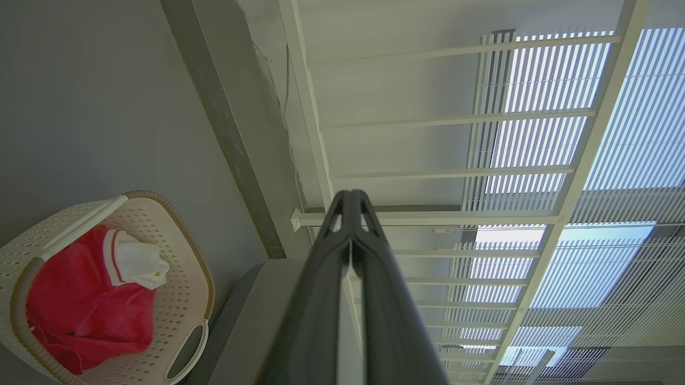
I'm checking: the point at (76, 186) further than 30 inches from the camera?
no
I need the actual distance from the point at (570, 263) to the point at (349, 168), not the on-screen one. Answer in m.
1.159 metres
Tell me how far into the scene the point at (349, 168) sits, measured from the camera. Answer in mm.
1172 millimetres
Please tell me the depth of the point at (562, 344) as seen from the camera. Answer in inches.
63.6 inches
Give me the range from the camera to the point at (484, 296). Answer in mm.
1264 millimetres
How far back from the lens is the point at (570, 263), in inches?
49.0 inches
